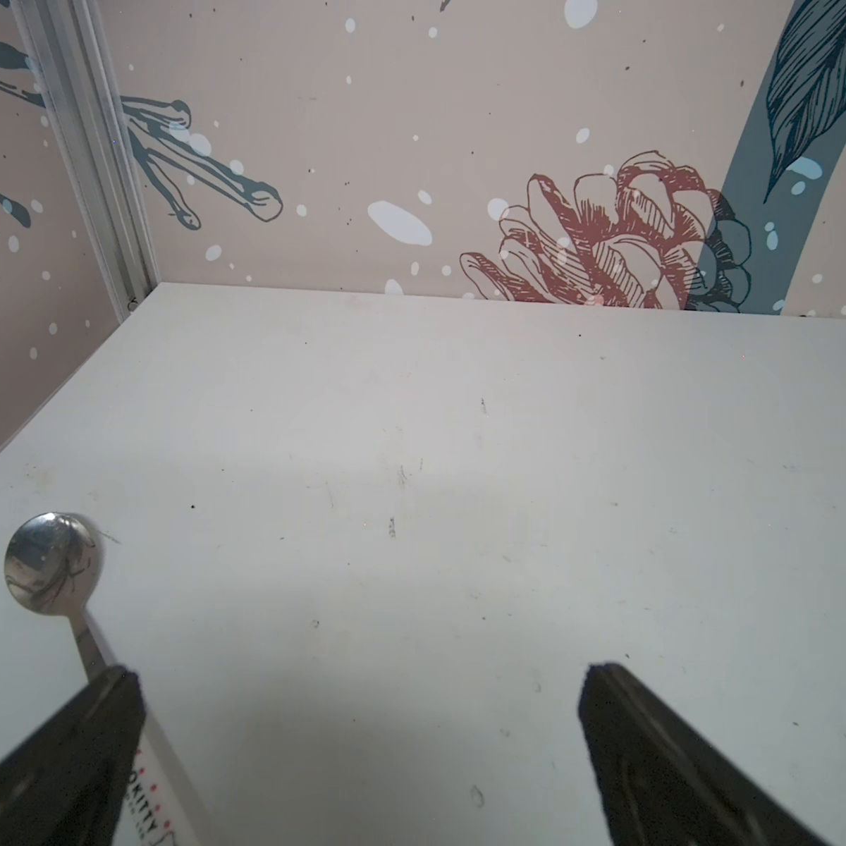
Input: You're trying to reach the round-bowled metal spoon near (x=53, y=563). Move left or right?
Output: I'm going with left.
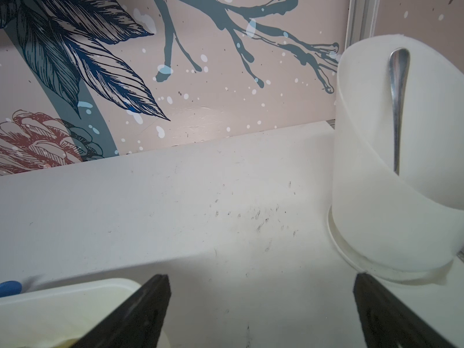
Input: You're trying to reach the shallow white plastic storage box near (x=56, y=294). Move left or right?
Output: I'm going with left.
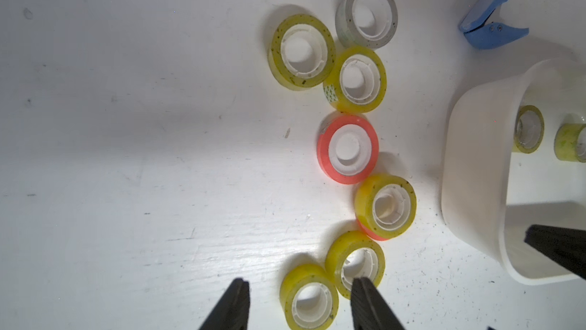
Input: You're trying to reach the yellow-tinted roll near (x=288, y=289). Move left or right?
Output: I'm going with left.
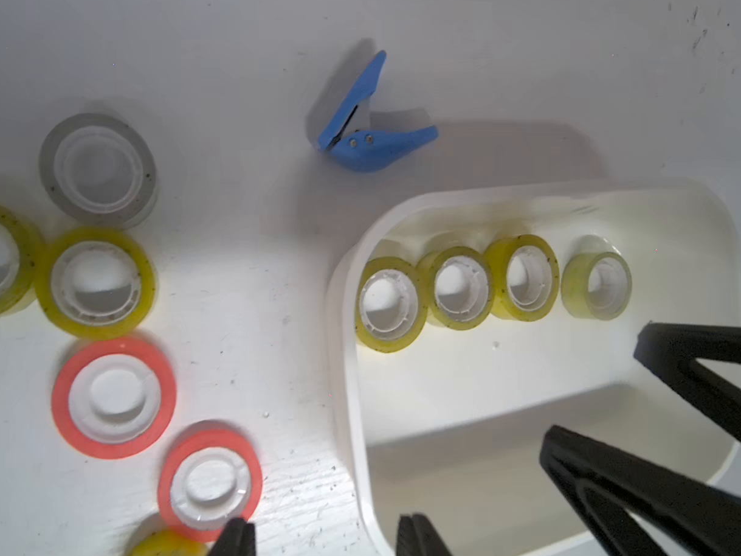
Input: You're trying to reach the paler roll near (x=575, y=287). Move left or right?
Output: I'm going with right.
